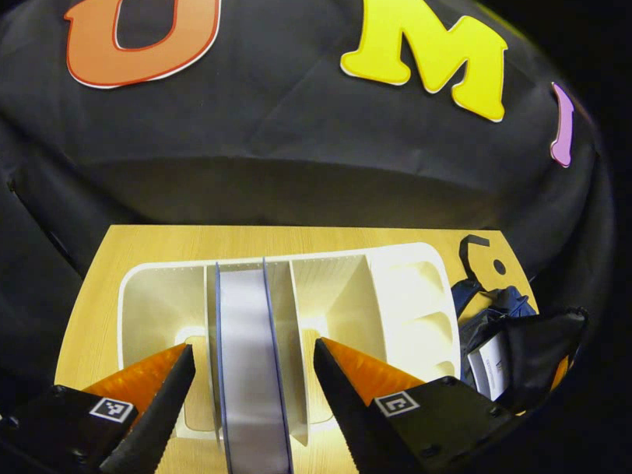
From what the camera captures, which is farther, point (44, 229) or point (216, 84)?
point (44, 229)

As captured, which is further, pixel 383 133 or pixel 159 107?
pixel 383 133

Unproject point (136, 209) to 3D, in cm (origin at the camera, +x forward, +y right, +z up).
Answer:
(39.8, -35.6, 6.7)

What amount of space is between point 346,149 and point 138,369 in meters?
0.404

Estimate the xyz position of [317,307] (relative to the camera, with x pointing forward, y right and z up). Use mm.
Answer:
(337, 5, -111)

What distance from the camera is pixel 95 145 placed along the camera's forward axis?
25.8cm

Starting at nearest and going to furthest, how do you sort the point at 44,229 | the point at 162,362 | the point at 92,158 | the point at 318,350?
the point at 162,362
the point at 318,350
the point at 92,158
the point at 44,229

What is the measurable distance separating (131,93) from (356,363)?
43.5 cm

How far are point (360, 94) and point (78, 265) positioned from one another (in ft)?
2.848

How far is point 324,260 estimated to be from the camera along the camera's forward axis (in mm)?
242

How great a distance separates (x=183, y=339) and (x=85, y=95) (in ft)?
1.519

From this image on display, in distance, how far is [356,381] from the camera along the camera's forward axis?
0.096m

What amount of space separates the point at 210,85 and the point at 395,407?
1.329ft

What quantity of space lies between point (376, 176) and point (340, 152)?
0.280 ft

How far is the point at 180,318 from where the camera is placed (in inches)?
10.72

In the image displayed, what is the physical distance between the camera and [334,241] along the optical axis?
0.501 metres

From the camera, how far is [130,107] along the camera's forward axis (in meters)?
0.241

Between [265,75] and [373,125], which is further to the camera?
[373,125]

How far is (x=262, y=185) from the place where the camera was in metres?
0.409

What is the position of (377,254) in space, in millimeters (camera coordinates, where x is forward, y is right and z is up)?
(255, 66, -21)

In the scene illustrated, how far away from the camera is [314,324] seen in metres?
0.365

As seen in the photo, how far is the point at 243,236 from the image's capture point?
0.463 m

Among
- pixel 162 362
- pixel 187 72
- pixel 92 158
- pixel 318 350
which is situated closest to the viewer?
pixel 162 362
